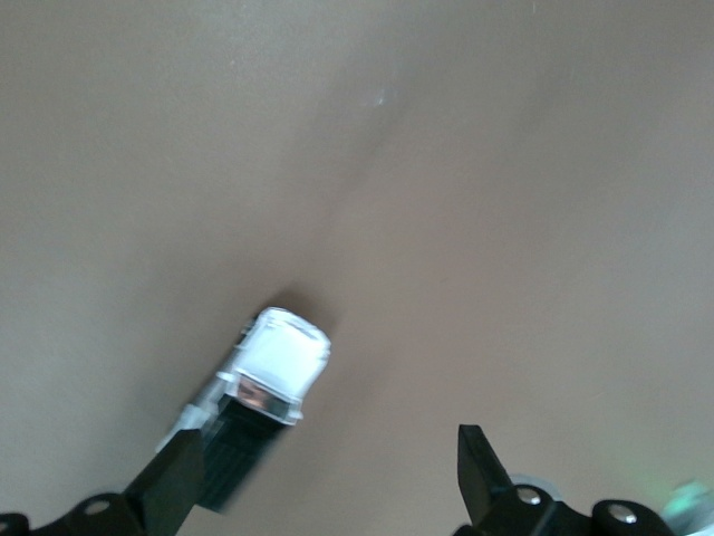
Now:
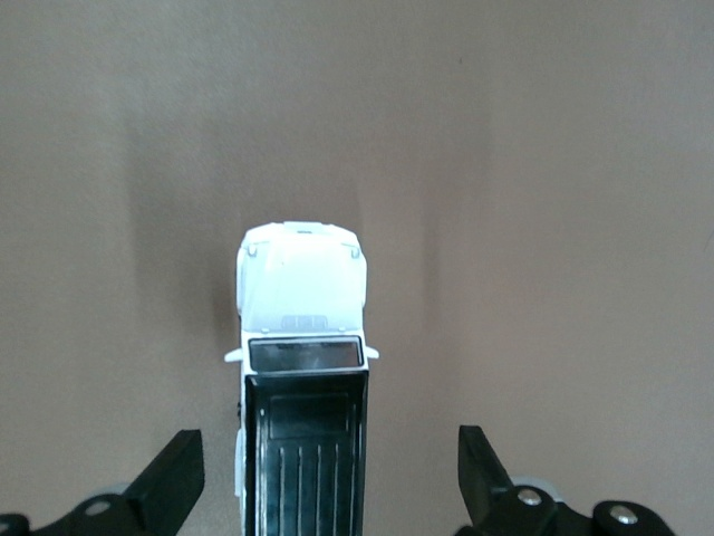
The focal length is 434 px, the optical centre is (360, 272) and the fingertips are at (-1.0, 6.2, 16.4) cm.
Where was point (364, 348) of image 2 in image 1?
[293, 411]
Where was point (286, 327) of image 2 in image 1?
[262, 377]
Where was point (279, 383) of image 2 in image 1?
[243, 408]
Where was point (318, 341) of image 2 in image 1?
[273, 394]
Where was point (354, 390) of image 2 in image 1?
[275, 431]
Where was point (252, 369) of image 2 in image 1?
[236, 392]
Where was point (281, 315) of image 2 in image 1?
[264, 369]
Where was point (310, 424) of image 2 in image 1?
[244, 438]
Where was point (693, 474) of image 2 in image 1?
out of view
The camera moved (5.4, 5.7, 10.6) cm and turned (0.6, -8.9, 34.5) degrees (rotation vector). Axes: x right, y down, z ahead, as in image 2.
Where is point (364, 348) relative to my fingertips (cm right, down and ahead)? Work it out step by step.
Same point in image 1: (293, 411)
Lens distortion: small
Without the rotation = (293, 411) rotated by (-0.6, 8.9, -34.5) degrees = (449, 410)
Shift in x = 449 - 364 = 85 px
Pixels from centre = 449 - 360 = 89 px
Depth = (focal length * move right - pixels from centre * move ahead) / shift = (434 * 5.4 - 89 * 10.6) / 85 = (2343.6 - 943.4) / 85 = 1400.2 / 85 = 16.5 cm
Right of the camera = (x - centre x) * depth / focal length = (364 - 360) * 16.5 / 434 = 0.2 cm
Down from the camera = (y - centre y) * depth / focal length = (348 - 272) * 16.5 / 434 = 2.9 cm
From the fingertips = (right, down, depth) - fingertips = (0.2, 2.9, 16.5) - (-1.0, 6.2, 16.4) = (1.2, -3.3, 0.1) cm
Would closing now pinch that exact spot? no
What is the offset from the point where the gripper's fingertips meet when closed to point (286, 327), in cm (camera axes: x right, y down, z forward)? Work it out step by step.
Same point in image 1: (262, 377)
Lens distortion: small
Without the rotation = (262, 377) rotated by (-0.6, 8.9, -34.5) degrees = (404, 398)
Shift in x = 404 - 286 = 118 px
Pixels from centre = 404 - 360 = 44 px
Depth = (focal length * move right - pixels from centre * move ahead) / shift = (434 * 5.4 - 44 * 10.6) / 118 = (2343.6 - 466.4) / 118 = 1877.2 / 118 = 15.9 cm
Right of the camera = (x - centre x) * depth / focal length = (286 - 360) * 15.9 / 434 = -2.7 cm
Down from the camera = (y - centre y) * depth / focal length = (327 - 272) * 15.9 / 434 = 2.0 cm
From the fingertips = (right, down, depth) - fingertips = (-2.7, 2.0, 15.9) - (-1.0, 6.2, 16.4) = (-1.7, -4.2, -0.5) cm
Would closing now pinch that exact spot? no
